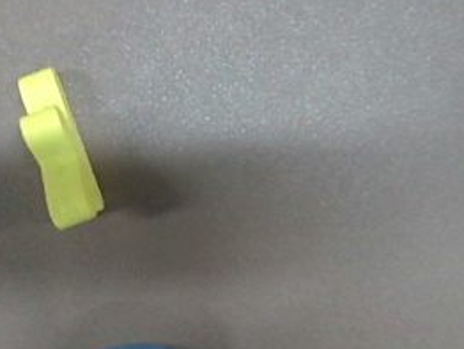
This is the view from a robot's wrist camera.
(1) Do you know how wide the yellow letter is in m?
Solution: 0.012
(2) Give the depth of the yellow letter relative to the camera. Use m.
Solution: 0.137
